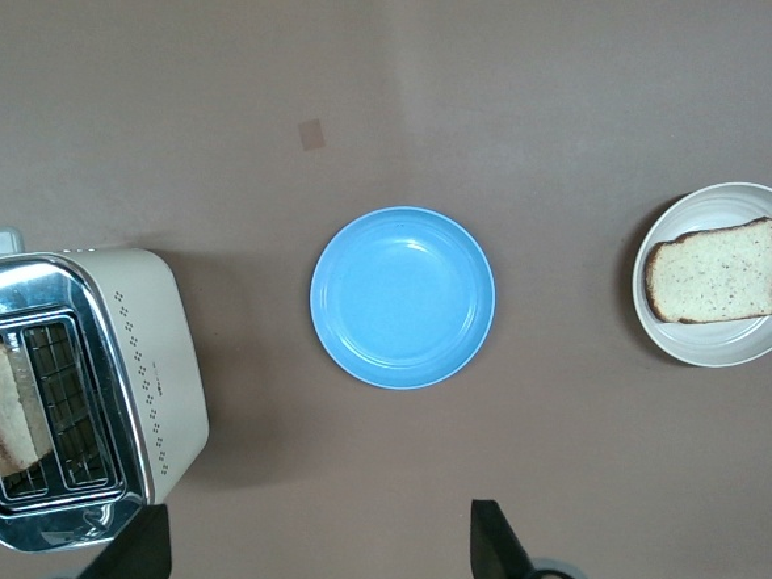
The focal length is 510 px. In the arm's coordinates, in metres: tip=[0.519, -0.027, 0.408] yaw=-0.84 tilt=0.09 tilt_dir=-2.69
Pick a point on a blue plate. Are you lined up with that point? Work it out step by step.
Blue plate: pixel (402, 285)
Spot straight below the gripper: (356, 311)
Error right in the image ≈ 0.050 m
Error up in the image ≈ 0.028 m
Image right, in the arm's axes = (cos(yaw), sin(yaw)) = (cos(-0.84), sin(-0.84)) = (0.667, -0.745)
Image up, in the arm's axes = (-sin(yaw), cos(yaw)) = (0.745, 0.667)
Move = error right · image right + error up · image up = 0.050 · (0.667, -0.745) + 0.028 · (0.745, 0.667) = (0.054, -0.019) m
Goal = tip + move = (0.519, -0.027) + (0.054, -0.019) = (0.573, -0.046) m
Distance to move = √(0.054² + (-0.019)²) = 0.057 m
Lined up (within 0.02 m)? 0.057 ≥ 0.02, so no
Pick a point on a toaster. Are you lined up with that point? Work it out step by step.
Toaster: pixel (91, 322)
Spot straight below the gripper: (356, 311)
Error right in the image ≈ -0.204 m
Error up in the image ≈ 0.022 m (measured in the arm's xy plane; from this camera angle, the point appears below the landing spot)
Image right, in the arm's axes = (cos(yaw), sin(yaw)) = (cos(-0.84), sin(-0.84)) = (0.667, -0.745)
Image up, in the arm's axes = (-sin(yaw), cos(yaw)) = (0.745, 0.667)
Move = error right · image right + error up · image up = -0.204 · (0.667, -0.745) + 0.022 · (0.745, 0.667) = (-0.120, 0.167) m
Goal = tip + move = (0.519, -0.027) + (-0.120, 0.167) = (0.399, 0.140) m
Distance to move = √((-0.120)² + 0.167²) = 0.206 m
Lined up (within 0.02 m)? 0.206 ≥ 0.02, so no
